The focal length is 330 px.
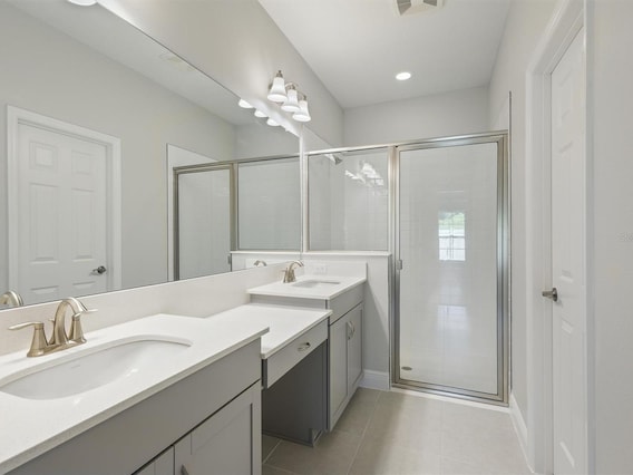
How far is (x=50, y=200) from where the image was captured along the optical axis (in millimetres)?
974

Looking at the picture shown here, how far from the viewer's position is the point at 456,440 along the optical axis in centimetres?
193

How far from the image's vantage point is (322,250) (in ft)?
9.70

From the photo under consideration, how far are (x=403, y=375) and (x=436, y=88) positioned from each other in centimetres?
281

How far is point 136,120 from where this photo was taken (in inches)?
50.3

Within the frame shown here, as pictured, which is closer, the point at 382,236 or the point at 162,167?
the point at 162,167

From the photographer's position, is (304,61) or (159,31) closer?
(159,31)

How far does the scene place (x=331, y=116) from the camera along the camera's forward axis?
3567mm

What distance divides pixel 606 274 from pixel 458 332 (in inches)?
72.7

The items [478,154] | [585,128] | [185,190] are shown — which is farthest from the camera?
[478,154]

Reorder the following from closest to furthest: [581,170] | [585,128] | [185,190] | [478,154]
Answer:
[585,128] < [581,170] < [185,190] < [478,154]

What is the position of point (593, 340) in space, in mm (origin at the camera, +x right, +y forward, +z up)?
(801, 993, -299)

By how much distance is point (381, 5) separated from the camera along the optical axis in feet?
7.30

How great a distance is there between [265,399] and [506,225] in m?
1.99

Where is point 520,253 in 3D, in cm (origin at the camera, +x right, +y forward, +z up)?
(118, 196, -9)

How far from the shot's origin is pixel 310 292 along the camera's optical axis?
197cm

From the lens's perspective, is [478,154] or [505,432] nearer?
[505,432]

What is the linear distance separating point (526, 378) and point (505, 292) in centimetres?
72

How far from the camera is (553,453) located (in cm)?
165

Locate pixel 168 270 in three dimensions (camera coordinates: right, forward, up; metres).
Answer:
(-0.66, 1.45, -0.15)

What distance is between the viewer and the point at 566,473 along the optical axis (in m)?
1.49

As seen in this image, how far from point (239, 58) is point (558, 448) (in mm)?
2639

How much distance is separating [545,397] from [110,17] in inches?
98.3
